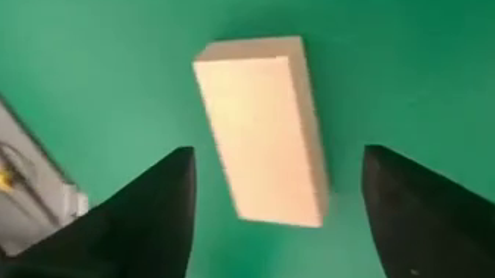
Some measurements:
Q1. Measure how far the tan block is from the gripper's fingertips.
A1. Around 3.9 cm

